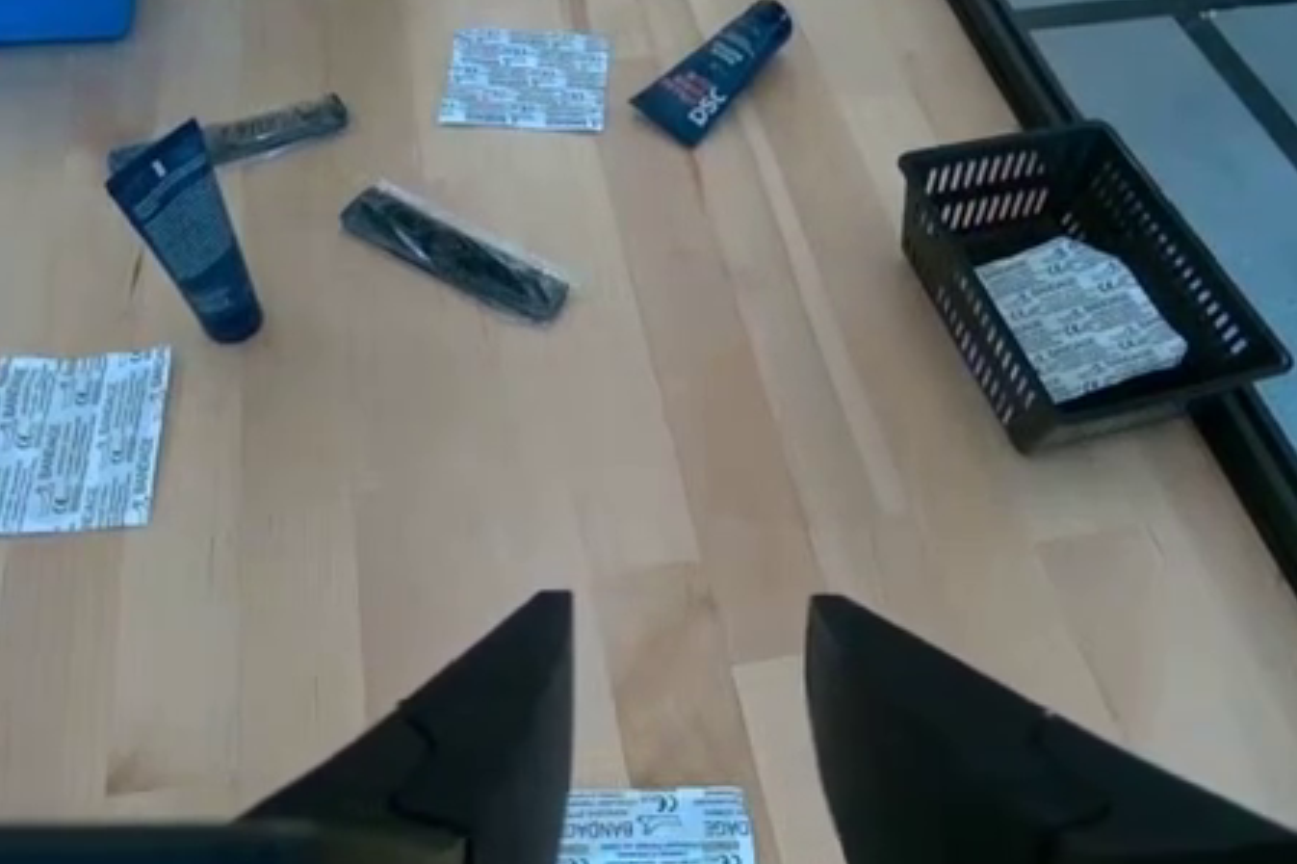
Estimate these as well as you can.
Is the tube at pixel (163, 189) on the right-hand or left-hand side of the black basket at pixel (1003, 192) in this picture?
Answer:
left
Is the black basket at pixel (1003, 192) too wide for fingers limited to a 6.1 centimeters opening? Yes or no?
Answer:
yes
